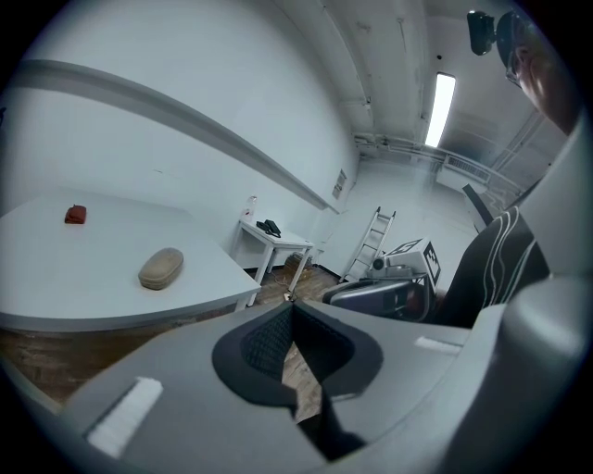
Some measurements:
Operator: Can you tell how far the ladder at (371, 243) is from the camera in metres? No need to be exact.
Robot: Estimated at 2.7 m.
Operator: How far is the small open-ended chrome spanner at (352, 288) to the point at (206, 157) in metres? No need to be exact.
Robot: I don't see a small open-ended chrome spanner.
